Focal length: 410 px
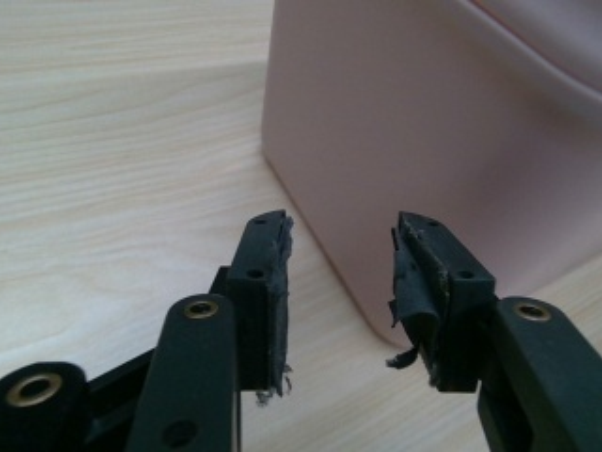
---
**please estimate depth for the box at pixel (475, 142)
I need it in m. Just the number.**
0.11

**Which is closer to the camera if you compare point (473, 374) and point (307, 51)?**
point (473, 374)

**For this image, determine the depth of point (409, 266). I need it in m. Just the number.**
0.09

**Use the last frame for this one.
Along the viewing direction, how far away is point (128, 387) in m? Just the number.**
0.07

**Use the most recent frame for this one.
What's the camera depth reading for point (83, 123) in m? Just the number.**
0.22

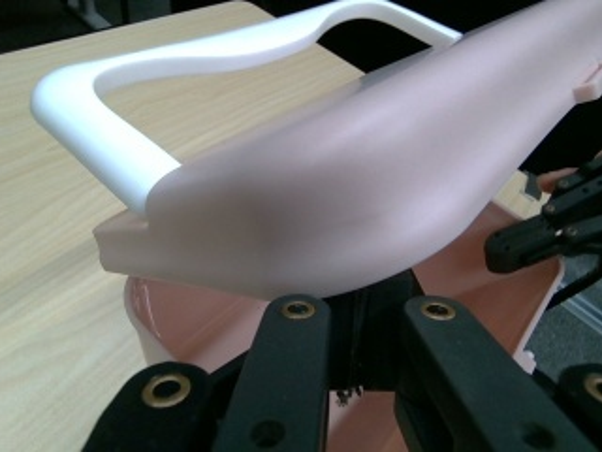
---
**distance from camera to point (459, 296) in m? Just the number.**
0.32

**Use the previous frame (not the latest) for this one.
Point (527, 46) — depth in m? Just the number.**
0.08

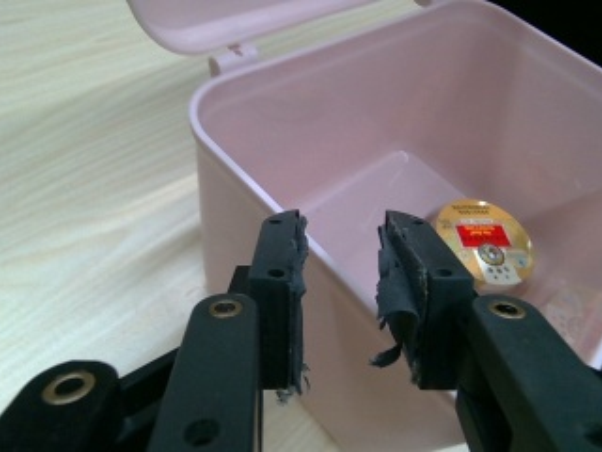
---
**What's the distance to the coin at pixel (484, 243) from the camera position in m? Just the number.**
0.27

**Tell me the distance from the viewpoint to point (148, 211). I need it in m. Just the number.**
0.27

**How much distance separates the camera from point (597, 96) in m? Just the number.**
0.23

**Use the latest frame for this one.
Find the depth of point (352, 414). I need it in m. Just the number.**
0.17

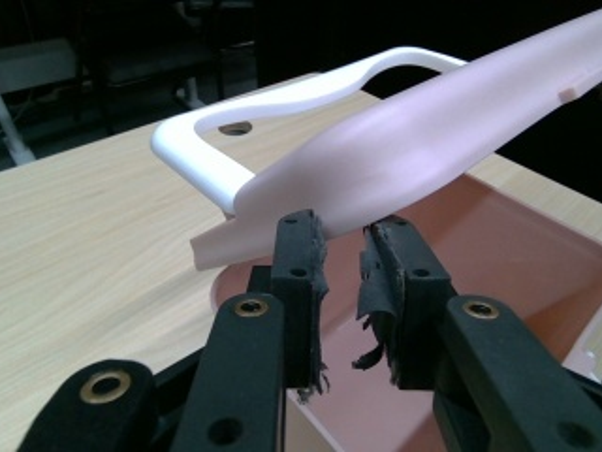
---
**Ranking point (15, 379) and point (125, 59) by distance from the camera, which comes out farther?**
point (125, 59)

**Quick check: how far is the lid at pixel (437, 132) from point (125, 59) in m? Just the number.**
1.40

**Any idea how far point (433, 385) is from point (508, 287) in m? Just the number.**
0.28

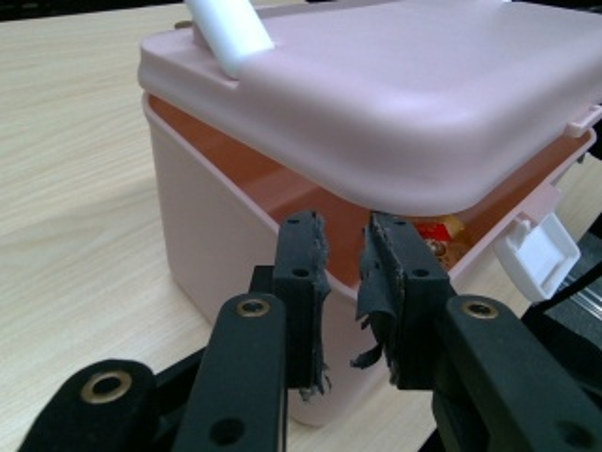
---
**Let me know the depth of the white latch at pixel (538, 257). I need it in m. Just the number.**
0.18

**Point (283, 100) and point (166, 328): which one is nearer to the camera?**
point (283, 100)

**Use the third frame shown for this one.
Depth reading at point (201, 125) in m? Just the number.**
0.16

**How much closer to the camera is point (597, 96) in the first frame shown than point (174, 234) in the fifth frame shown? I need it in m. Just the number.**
0.14

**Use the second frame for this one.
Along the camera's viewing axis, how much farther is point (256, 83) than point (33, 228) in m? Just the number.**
0.20

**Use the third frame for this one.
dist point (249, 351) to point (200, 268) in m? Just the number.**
0.20

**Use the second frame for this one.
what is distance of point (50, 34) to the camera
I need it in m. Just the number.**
1.55

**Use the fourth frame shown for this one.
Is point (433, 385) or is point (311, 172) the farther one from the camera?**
point (311, 172)

